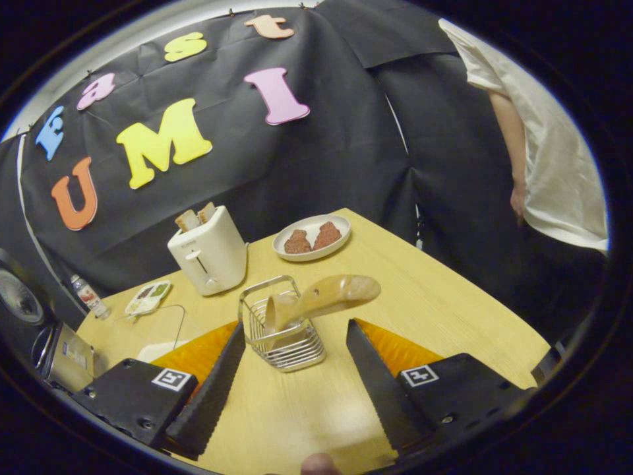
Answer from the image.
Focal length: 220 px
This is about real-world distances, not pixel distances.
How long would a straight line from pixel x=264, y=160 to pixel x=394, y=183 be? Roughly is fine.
About 54 cm apart.
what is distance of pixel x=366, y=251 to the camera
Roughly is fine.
About 43 cm.
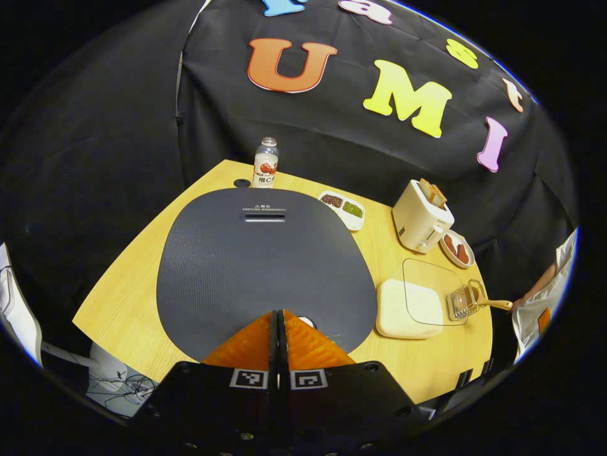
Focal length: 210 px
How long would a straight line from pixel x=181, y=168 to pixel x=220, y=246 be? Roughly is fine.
About 85 cm apart.
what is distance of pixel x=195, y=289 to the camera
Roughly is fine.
About 14 cm.
